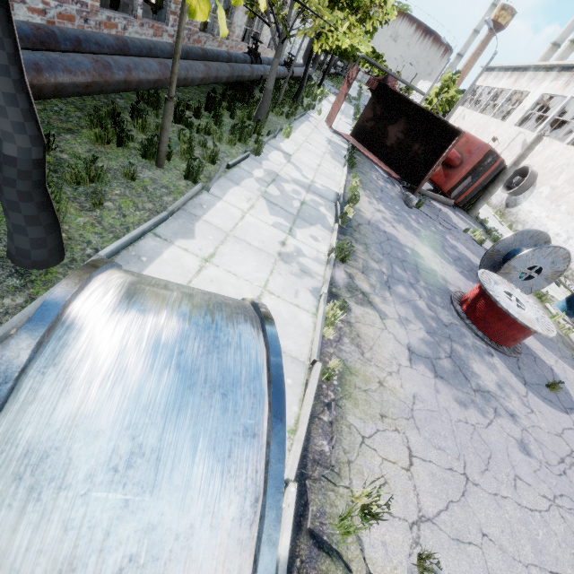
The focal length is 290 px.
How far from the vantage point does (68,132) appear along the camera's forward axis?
17.7 feet

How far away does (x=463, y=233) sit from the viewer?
13.1m

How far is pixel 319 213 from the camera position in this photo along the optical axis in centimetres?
779

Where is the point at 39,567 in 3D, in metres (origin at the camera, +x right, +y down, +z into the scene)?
(-0.60, 0.68, 0.69)

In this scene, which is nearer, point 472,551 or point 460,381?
point 472,551

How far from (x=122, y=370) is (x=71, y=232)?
3836mm

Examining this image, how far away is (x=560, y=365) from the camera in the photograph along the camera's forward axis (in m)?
7.66

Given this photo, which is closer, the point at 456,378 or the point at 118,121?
the point at 456,378

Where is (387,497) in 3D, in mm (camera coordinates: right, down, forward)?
(1123, 2340, 3193)

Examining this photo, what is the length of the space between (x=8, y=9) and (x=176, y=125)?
6270mm

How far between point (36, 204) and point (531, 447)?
7747 mm

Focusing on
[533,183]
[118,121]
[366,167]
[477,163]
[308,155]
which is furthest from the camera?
[533,183]

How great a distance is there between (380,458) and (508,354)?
518 cm

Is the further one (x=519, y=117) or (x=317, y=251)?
(x=519, y=117)

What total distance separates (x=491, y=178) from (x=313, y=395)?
17858mm

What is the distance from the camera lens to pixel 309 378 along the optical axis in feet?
12.6

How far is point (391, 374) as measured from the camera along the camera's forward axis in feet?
15.1

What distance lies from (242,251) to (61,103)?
16.8 feet

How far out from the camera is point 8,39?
81.8 inches

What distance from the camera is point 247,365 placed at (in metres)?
1.18

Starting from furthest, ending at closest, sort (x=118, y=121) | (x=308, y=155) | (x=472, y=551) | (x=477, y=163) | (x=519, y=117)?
(x=519, y=117)
(x=477, y=163)
(x=308, y=155)
(x=118, y=121)
(x=472, y=551)

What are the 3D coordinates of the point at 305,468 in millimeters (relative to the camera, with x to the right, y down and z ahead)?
(194, 1916, 3027)

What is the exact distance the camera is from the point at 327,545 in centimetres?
264
